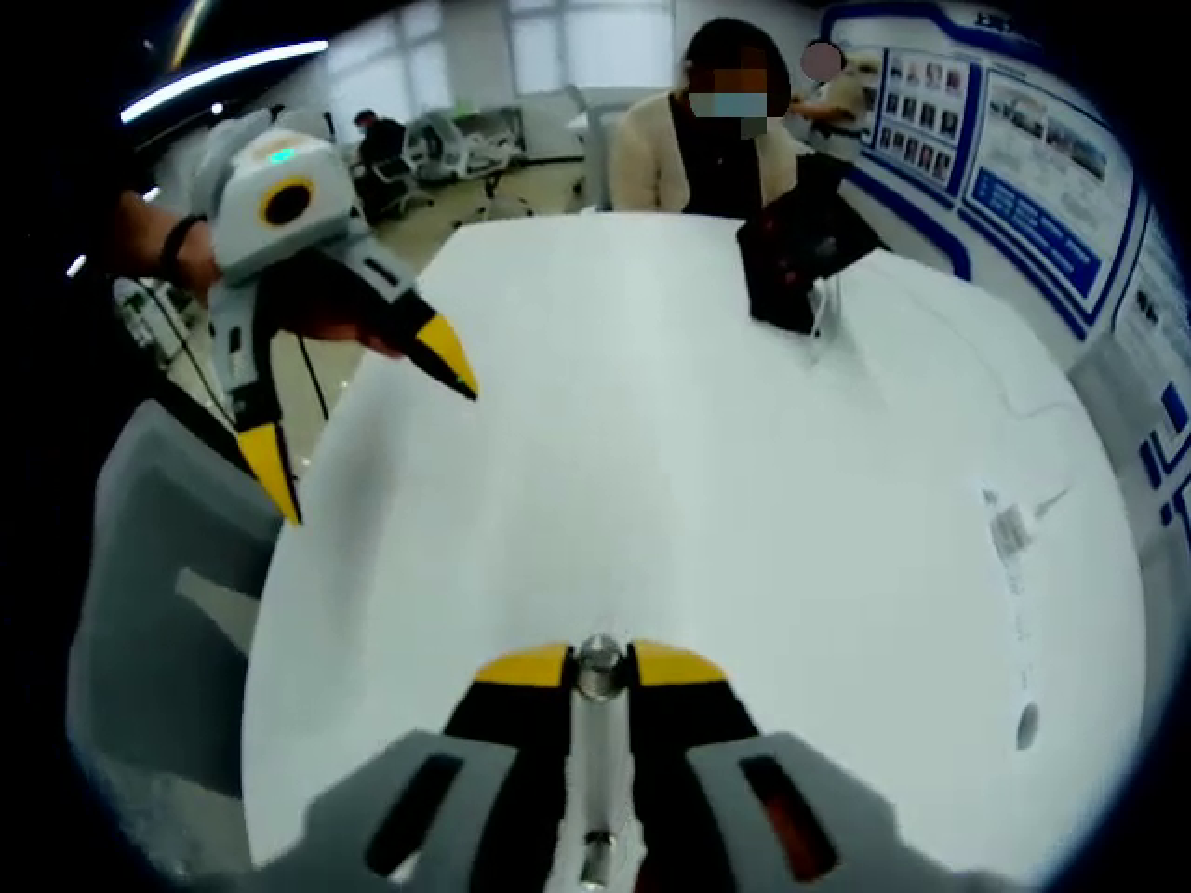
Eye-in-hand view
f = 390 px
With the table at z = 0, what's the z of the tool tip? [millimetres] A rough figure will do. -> 70
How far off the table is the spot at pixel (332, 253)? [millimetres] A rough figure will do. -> 153
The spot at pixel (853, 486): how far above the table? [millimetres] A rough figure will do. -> 0
